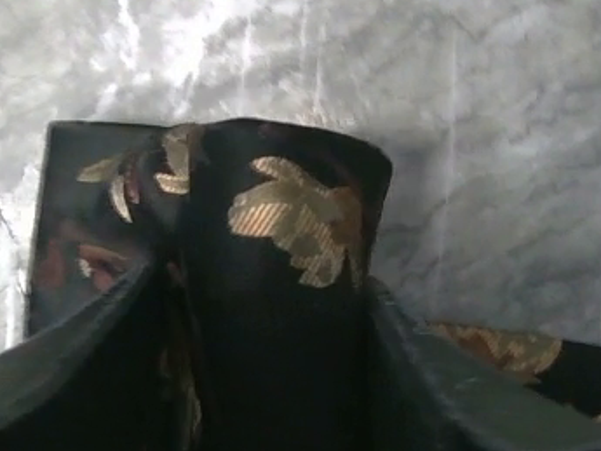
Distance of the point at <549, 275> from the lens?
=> around 16.5 cm
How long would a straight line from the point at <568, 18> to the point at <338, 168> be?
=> around 7.3 cm
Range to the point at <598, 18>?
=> around 15.7 cm
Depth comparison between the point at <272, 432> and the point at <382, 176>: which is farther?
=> the point at <382, 176>
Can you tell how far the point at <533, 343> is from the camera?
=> around 16.2 cm
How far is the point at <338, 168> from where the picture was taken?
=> around 12.9 cm
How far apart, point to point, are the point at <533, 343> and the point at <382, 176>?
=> around 5.6 cm
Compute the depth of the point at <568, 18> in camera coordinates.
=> around 15.8 cm
